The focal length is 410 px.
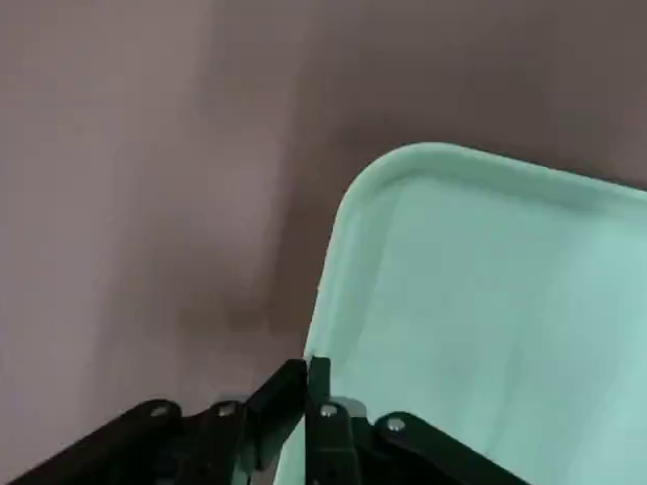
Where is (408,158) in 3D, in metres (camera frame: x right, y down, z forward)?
(0.029, -0.029, 0.139)

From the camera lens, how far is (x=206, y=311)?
0.164 m

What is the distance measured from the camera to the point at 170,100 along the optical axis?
0.496 ft

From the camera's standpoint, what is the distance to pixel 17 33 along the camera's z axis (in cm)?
14.7

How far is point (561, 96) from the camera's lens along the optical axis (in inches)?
6.00

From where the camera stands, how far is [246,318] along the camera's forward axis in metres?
0.165

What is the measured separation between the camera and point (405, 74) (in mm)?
151

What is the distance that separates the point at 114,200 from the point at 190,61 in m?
0.060

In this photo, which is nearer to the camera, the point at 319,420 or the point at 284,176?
the point at 319,420

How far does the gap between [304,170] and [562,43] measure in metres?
0.107

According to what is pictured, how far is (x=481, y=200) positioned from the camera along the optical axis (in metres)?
0.145

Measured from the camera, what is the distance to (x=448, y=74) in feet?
0.494

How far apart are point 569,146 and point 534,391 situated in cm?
9.7

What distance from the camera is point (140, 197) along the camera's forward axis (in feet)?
0.515

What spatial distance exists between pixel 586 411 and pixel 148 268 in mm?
183

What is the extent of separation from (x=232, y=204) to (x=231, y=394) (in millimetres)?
80

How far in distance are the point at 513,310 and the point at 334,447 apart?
0.321ft

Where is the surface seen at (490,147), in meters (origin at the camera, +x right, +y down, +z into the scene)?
(0.064, -0.036, 0.155)

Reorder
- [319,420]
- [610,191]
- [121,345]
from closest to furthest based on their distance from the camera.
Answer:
1. [319,420]
2. [610,191]
3. [121,345]

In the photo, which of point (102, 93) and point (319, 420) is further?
point (102, 93)

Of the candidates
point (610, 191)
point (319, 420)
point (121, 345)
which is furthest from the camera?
point (121, 345)

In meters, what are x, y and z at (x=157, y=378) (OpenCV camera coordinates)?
(-0.070, 0.057, 0.169)
